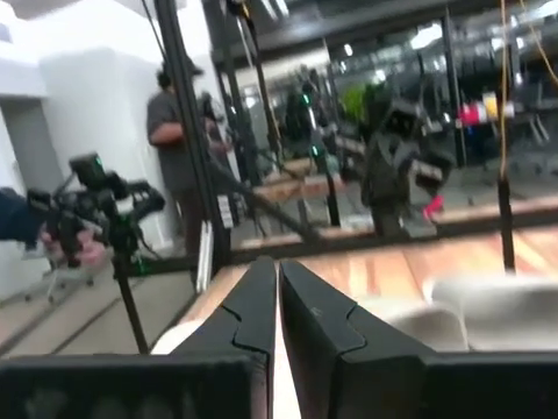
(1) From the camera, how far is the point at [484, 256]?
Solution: 0.66 m
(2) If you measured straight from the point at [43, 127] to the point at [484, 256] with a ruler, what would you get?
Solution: 4.88 m
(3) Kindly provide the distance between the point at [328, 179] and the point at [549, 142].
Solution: 3.35 m
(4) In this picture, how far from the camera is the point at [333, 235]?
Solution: 0.88 m
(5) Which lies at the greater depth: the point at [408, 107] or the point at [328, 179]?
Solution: the point at [328, 179]
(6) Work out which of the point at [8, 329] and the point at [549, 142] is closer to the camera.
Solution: the point at [8, 329]
